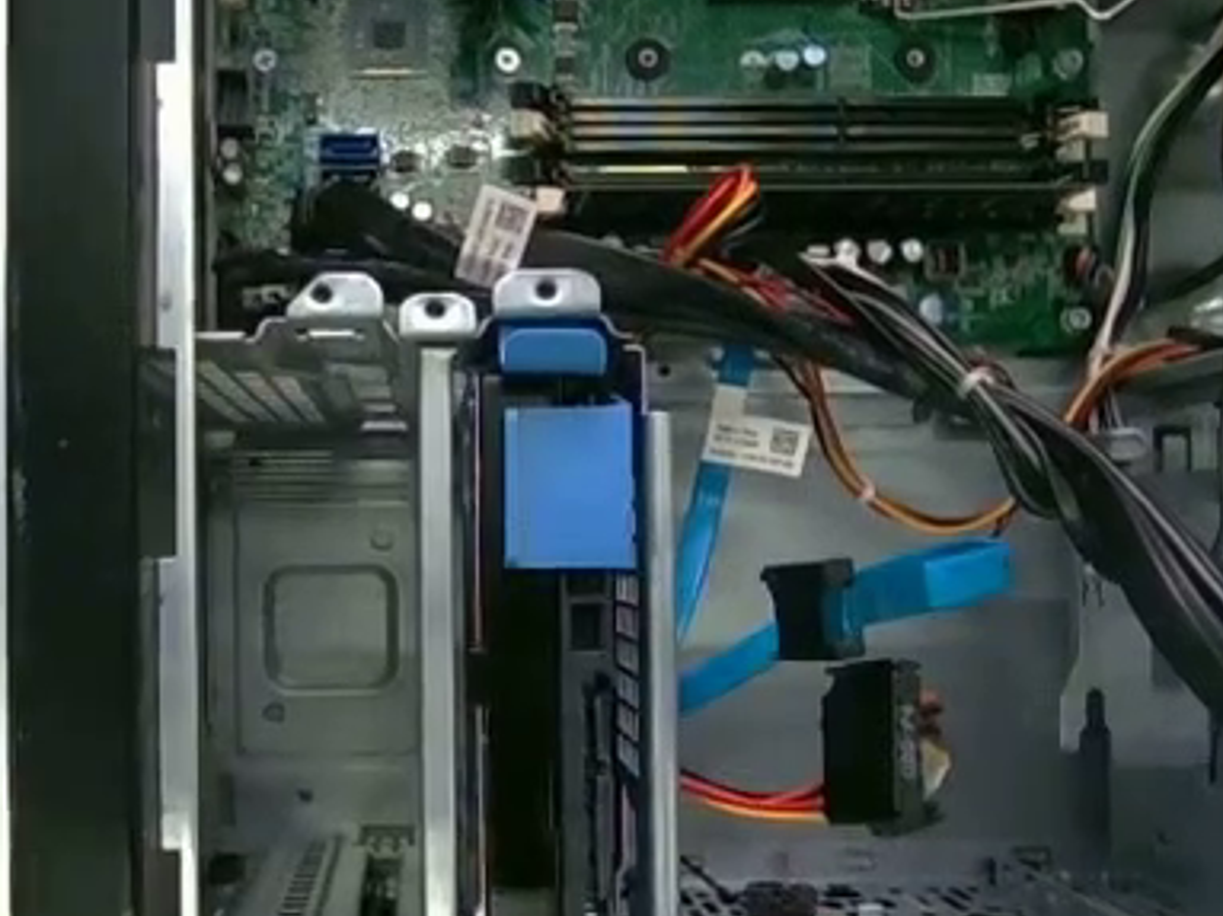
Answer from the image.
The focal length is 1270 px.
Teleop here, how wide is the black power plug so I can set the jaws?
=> 15 mm
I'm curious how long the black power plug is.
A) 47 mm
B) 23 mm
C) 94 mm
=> B
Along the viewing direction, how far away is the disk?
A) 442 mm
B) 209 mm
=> B
